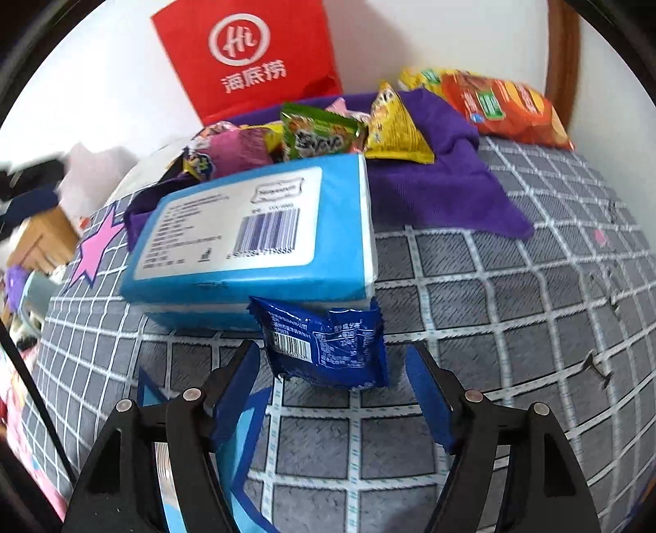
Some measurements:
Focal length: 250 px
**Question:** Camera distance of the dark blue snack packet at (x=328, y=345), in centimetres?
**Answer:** The dark blue snack packet at (x=328, y=345) sits about 9.6 cm away.

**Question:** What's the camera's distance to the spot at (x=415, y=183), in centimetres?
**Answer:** 14.7 cm or so.

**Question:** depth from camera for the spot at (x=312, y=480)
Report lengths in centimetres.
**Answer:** Somewhere near 9.3 cm.

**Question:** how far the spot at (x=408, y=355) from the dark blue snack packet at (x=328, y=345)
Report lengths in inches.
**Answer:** Best guess: 1.6 in.

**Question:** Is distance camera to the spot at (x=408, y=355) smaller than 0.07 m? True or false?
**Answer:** false

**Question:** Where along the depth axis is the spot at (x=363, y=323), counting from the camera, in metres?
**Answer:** It's about 0.097 m away.

